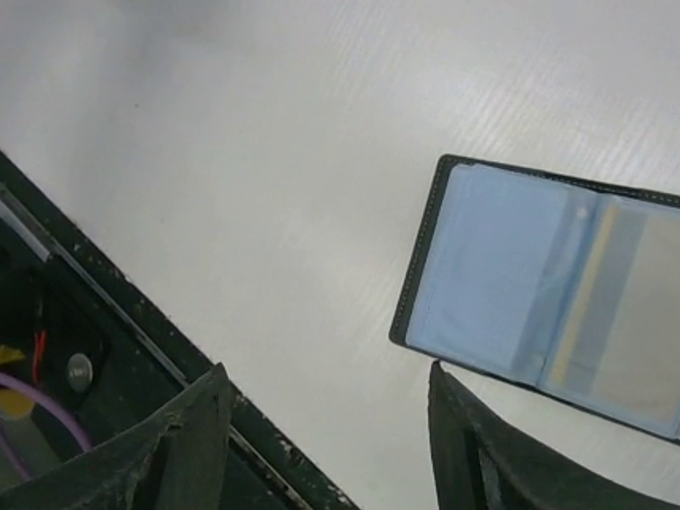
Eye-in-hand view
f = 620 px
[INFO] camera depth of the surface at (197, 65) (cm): 43.8
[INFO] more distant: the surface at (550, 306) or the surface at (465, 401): surface at (550, 306)
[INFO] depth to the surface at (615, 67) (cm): 29.0
